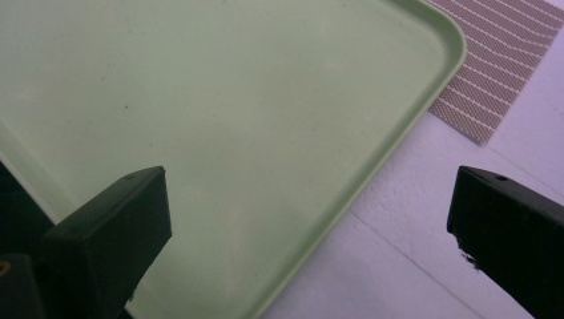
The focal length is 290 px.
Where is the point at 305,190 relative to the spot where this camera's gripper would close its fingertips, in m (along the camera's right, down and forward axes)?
(0.005, 0.012, 0.057)

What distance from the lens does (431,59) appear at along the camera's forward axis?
8.01 inches

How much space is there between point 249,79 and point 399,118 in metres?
0.10

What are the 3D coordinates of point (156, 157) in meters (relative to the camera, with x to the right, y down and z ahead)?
(-0.076, -0.001, 0.175)

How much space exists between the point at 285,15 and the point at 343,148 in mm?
114

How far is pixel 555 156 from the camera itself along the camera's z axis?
184 mm

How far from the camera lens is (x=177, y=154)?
0.578 feet

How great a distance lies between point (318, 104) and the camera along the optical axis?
0.624ft

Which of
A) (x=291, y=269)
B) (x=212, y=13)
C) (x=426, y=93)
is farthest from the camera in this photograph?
(x=212, y=13)

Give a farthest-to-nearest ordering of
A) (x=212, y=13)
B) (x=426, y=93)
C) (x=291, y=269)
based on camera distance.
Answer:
(x=212, y=13) → (x=426, y=93) → (x=291, y=269)

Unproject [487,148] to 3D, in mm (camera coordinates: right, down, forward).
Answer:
(133, -7, 185)

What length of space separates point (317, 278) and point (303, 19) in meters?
0.18

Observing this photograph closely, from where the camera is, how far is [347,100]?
0.19 metres

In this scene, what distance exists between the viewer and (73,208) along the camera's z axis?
0.16m

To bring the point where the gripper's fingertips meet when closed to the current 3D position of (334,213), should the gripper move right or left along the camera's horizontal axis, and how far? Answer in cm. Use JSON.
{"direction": "right", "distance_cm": 2.1}

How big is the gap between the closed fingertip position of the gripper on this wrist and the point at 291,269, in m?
0.06

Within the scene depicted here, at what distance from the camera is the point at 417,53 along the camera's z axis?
0.672ft

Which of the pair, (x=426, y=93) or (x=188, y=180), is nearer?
(x=188, y=180)

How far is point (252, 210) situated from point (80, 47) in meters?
0.17

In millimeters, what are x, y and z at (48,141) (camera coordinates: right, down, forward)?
(-144, -11, 178)

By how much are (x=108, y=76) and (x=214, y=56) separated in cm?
7.3

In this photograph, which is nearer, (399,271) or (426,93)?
(399,271)

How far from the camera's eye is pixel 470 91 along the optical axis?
19.9 centimetres

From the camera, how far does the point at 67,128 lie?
7.13 inches

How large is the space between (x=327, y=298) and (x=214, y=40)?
18.3 cm

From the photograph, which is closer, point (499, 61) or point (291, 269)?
point (291, 269)

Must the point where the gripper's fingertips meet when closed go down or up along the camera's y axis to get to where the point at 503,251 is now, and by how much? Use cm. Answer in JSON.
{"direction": "down", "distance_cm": 1.7}
